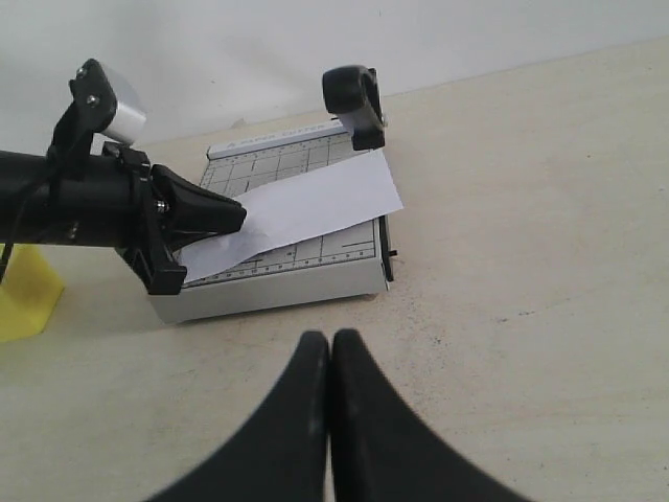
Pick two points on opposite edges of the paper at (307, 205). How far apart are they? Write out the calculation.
Physical size ≈ 18.2 cm
Opposite edges: (182, 249), (391, 176)
Size in pixels = √((391 - 182)² + (249 - 176)²) = 221 px
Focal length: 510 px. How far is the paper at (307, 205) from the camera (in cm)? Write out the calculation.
Distance = focal length · physical size / size in pixels = 510 · 18.2 / 221 = 42.0 cm
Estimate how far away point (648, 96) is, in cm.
50.4
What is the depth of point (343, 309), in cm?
37.9
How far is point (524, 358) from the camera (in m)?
0.309
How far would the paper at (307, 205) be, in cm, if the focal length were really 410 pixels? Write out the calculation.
Distance = focal length · physical size / size in pixels = 410 · 18.2 / 221 = 33.8 cm
